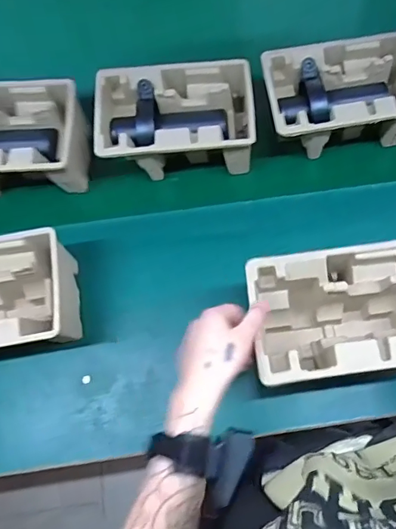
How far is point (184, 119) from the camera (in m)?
0.642
